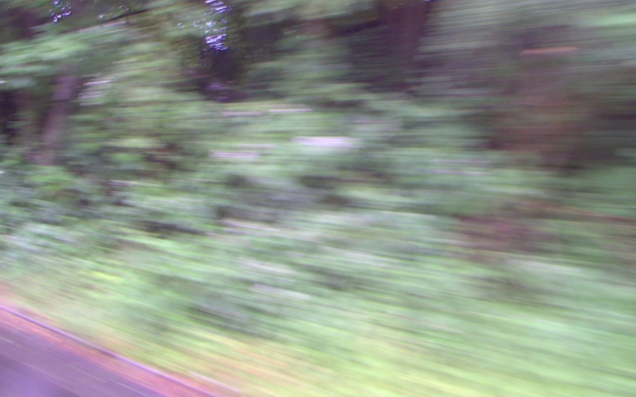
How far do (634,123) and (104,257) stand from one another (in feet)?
19.4

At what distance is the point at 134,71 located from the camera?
233 inches

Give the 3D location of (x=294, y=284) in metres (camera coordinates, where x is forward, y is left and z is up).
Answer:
(4.25, 0.19, -0.70)

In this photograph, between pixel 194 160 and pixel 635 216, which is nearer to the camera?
pixel 635 216

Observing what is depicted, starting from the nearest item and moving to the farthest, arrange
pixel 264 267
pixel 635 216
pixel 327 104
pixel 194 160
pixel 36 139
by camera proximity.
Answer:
pixel 264 267 → pixel 635 216 → pixel 327 104 → pixel 194 160 → pixel 36 139

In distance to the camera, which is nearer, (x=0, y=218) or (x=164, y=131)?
(x=164, y=131)

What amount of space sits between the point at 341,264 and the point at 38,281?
141 inches

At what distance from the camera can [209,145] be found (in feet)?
20.1

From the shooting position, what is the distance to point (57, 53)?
18.4ft

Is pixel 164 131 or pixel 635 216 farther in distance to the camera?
pixel 164 131

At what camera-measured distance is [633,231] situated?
450cm

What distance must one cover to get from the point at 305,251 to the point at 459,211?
1542 millimetres

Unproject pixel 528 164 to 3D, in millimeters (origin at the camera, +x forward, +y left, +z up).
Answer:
(5531, -2283, 355)

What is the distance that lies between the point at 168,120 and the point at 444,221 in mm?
3723

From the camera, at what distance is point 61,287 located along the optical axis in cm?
529

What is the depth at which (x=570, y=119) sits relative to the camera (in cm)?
459

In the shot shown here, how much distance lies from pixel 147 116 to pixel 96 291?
6.75 ft

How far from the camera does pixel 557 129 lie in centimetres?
529

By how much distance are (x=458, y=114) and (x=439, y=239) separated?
4.07 feet

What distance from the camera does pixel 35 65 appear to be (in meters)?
6.23

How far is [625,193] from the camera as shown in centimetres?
454

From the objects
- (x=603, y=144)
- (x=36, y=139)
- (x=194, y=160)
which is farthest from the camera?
(x=36, y=139)

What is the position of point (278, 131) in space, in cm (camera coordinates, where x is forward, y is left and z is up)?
(504, 38, 63)
